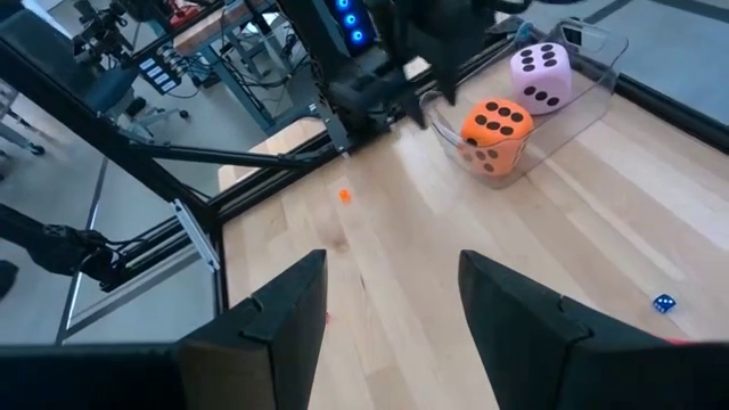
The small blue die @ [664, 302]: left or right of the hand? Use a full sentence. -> For alignment with the small blue die @ [664, 302], the direction of travel is right.
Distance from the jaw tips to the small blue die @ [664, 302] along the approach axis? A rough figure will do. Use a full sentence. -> Along the gripper's pointing direction, the small blue die @ [664, 302] lies ahead of the fingertips by 9in.
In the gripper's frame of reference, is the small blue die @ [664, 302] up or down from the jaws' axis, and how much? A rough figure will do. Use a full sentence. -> For the arm to point straight at the small blue die @ [664, 302], its up/down shift in the gripper's frame is 7in down.
